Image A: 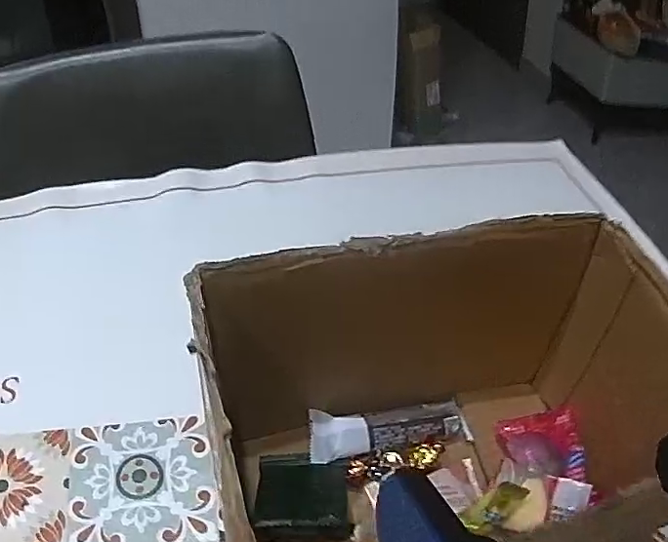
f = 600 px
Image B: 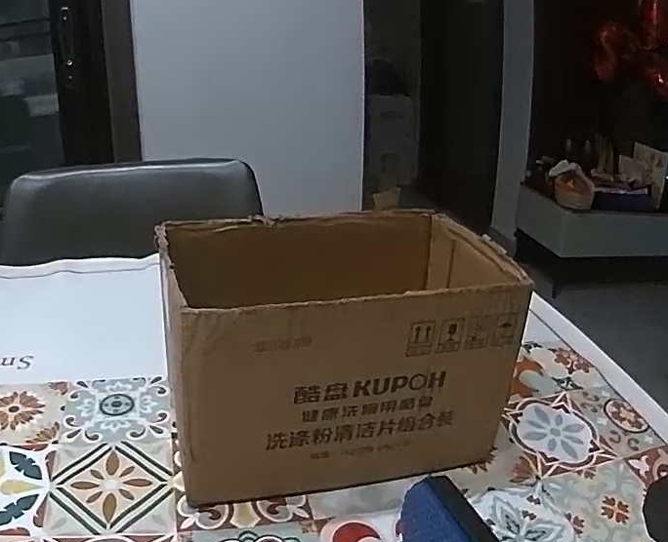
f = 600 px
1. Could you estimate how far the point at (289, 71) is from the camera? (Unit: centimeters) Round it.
150
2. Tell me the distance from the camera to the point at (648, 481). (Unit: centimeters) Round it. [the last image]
43
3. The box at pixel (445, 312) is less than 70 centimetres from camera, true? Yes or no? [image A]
yes
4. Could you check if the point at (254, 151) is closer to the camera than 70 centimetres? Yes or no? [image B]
no
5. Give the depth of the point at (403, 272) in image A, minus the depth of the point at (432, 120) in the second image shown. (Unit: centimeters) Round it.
-337
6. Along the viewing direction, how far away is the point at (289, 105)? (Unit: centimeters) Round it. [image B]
154
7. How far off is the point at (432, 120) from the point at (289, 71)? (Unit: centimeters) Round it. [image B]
233
